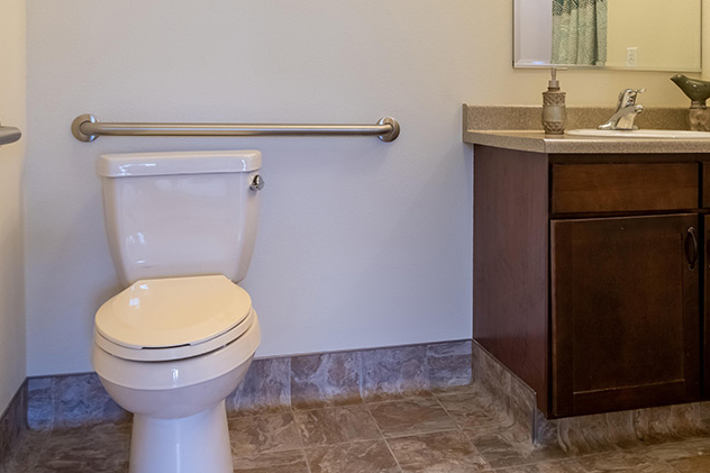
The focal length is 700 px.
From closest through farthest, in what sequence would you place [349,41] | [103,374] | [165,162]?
[103,374]
[165,162]
[349,41]

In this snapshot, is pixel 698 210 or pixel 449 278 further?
pixel 449 278

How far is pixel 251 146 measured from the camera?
2193 millimetres

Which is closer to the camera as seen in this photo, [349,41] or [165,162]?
[165,162]

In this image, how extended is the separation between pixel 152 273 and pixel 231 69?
0.68 m

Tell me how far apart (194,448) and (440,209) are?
114 cm

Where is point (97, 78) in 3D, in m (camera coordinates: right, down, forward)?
(-0.76, -0.47, 2.08)

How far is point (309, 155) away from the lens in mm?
2222

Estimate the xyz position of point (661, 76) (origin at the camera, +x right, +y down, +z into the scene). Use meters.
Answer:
(1.09, -0.57, 2.42)

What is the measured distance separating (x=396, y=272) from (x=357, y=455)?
2.08 feet

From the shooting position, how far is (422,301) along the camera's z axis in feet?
7.78

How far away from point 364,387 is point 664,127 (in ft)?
4.52

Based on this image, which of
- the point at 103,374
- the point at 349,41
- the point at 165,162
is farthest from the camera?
the point at 349,41

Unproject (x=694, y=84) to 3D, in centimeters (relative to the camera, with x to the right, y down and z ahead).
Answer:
(111, -50, 222)

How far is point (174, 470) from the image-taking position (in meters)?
1.55

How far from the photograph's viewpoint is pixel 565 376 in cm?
182

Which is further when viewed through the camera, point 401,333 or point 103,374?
point 401,333

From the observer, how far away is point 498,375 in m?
2.20

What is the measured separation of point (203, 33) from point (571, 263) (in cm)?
127

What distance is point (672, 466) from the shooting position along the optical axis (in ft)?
5.95

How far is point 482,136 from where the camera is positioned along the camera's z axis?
2.16m

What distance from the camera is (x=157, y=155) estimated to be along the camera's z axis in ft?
6.09

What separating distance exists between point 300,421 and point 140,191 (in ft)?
2.75
